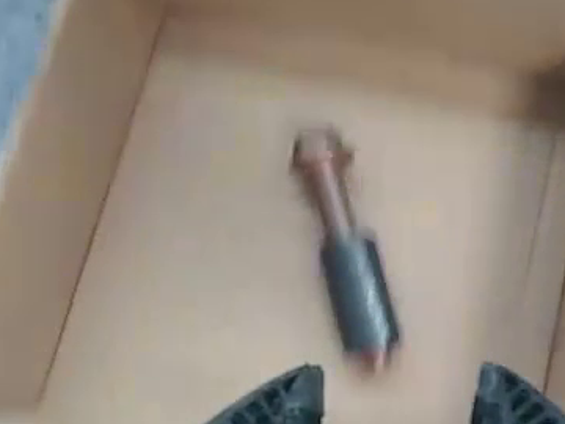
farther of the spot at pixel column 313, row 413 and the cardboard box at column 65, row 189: the cardboard box at column 65, row 189
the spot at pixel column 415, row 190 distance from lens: 22.5 cm
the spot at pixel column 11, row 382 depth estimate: 21.2 cm
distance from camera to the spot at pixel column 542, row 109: 22.5 cm
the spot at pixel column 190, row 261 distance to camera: 23.2 cm
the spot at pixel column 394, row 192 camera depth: 22.6 cm
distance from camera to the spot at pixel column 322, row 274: 22.3 cm
